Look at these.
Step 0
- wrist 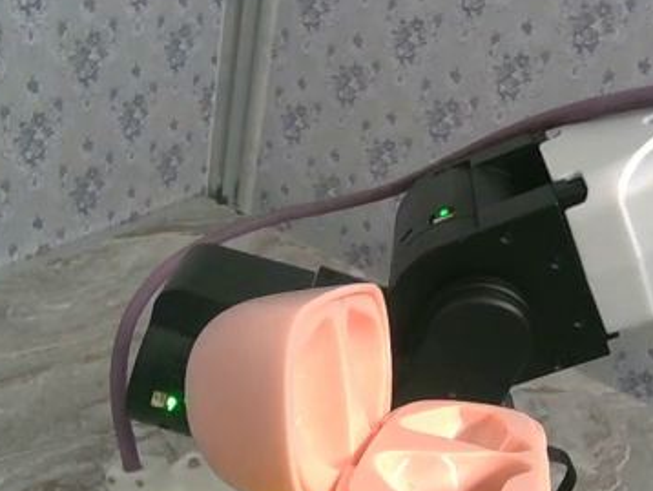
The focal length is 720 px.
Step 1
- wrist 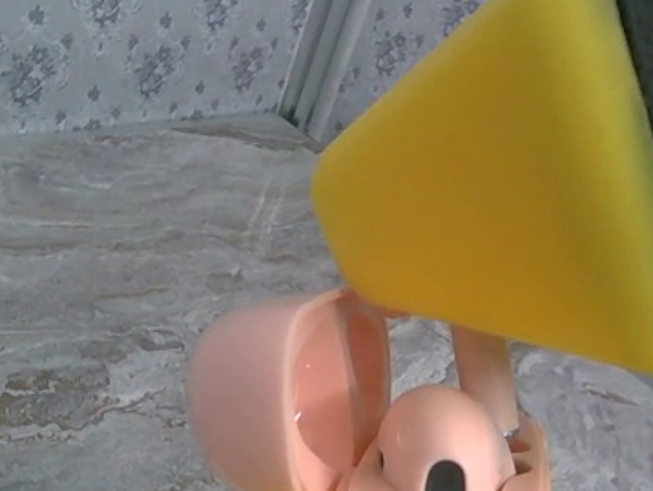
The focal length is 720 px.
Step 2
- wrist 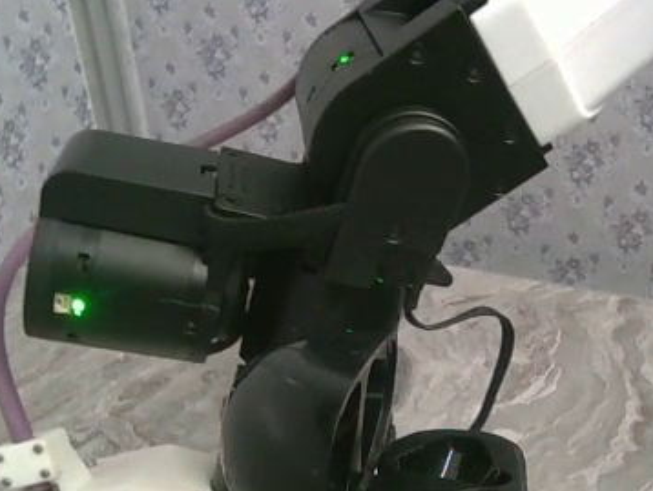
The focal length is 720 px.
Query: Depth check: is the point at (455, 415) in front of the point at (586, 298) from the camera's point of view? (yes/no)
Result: yes
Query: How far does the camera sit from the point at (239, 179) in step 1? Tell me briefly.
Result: The depth is 0.622 m.
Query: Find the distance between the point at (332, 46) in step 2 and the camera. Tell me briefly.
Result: The camera is 0.212 m from the point at (332, 46) in step 2.
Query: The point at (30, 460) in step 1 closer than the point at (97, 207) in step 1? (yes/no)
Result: yes
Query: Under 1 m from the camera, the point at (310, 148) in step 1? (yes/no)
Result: yes
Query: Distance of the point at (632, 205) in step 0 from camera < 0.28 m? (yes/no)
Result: yes
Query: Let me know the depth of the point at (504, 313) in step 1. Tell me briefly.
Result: 0.060 m.
